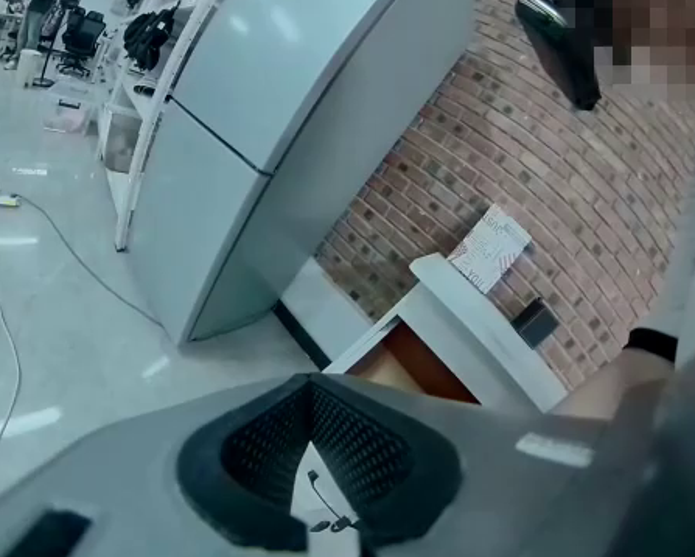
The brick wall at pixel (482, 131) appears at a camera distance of 74.6 cm.
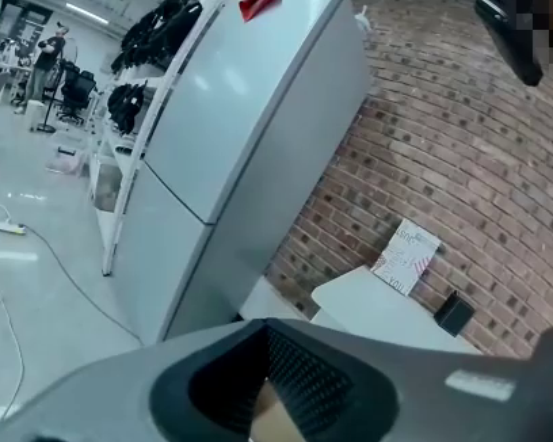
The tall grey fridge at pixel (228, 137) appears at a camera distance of 50.9 cm.
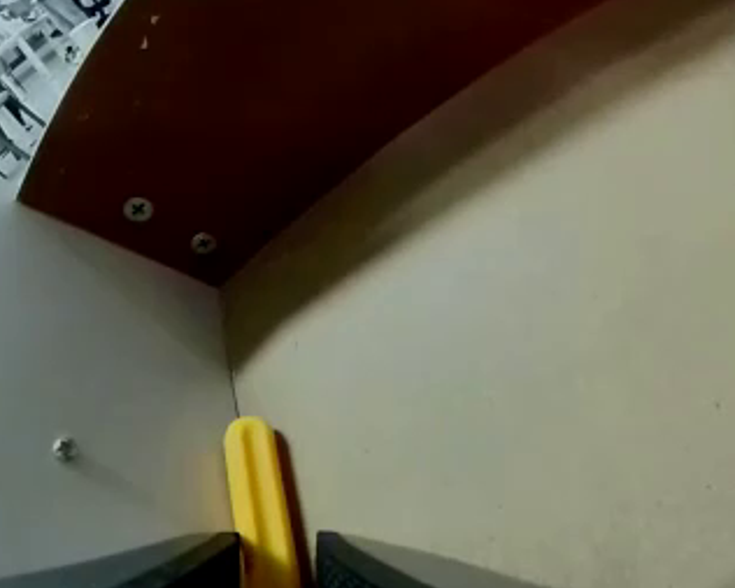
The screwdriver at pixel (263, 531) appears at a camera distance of 9.4 cm.
